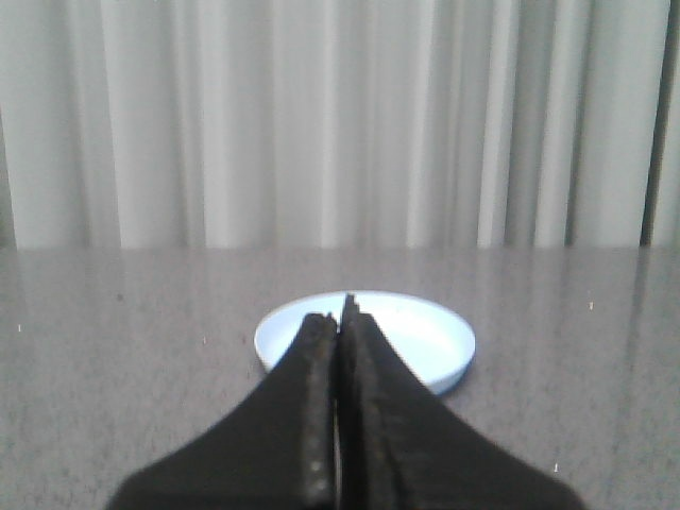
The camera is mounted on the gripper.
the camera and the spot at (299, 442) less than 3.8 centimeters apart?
No.

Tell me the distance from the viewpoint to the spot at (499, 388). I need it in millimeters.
394 millimeters.

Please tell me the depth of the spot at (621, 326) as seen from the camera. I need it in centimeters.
50.3 centimeters.

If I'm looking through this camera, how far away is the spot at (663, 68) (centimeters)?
74.7 centimeters.

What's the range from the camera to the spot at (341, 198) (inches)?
30.6 inches.

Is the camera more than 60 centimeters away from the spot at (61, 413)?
No.

